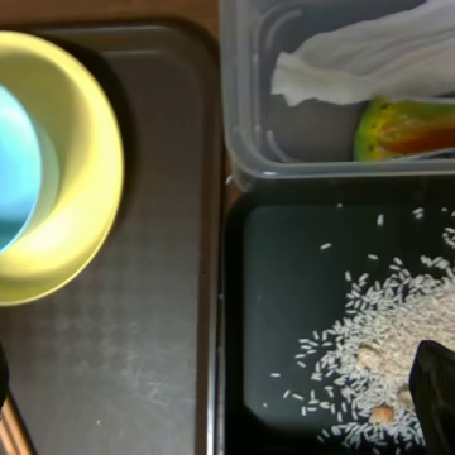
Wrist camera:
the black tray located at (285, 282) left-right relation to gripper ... right
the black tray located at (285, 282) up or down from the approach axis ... down
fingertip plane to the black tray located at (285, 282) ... 0.162 m
